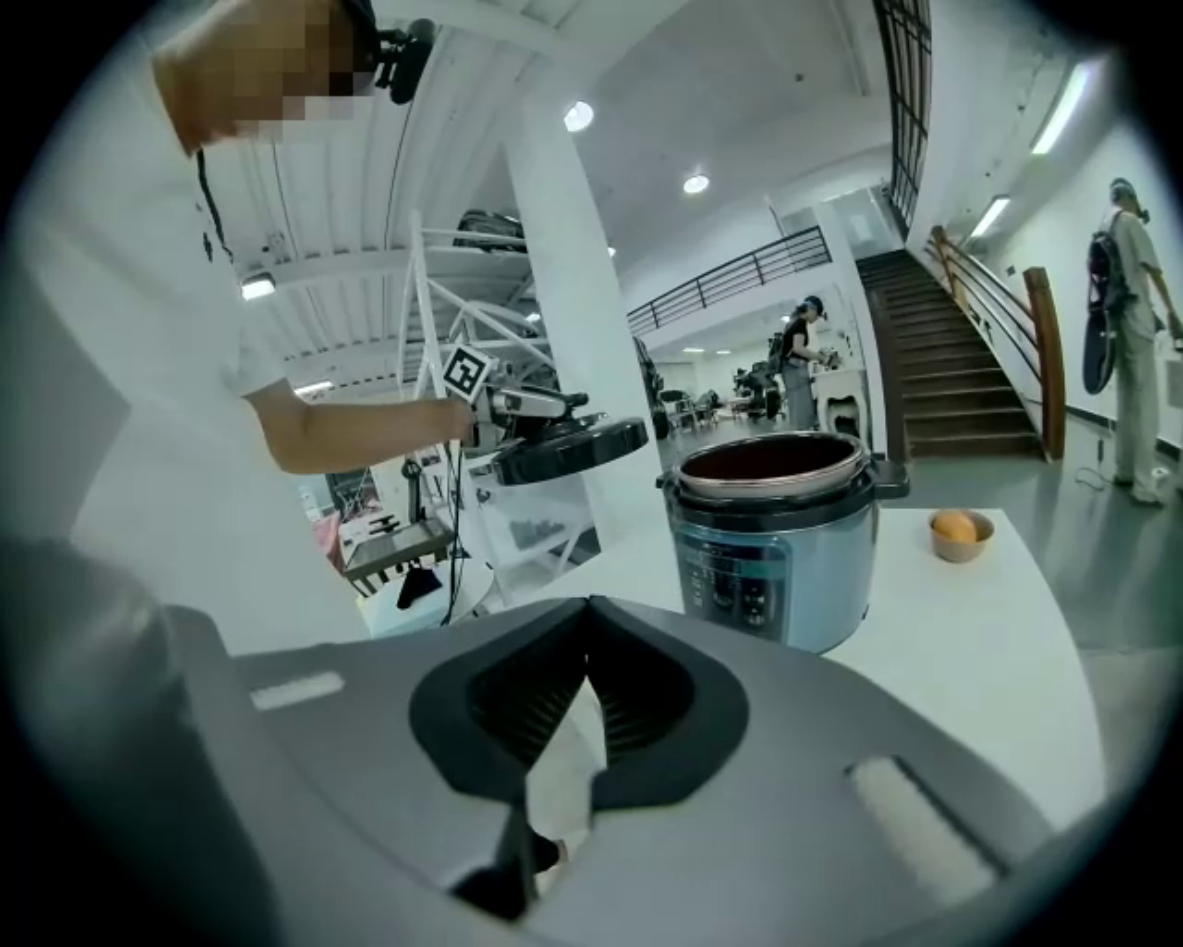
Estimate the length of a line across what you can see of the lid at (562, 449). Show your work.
True size ≈ 21.1 cm
Edges: (492, 467), (646, 428)
Apparent size = √((646 − 492)² + (467 − 428)²) = 159 px
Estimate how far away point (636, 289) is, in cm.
675.6
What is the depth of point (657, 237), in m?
5.746
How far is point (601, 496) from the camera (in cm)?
110.0
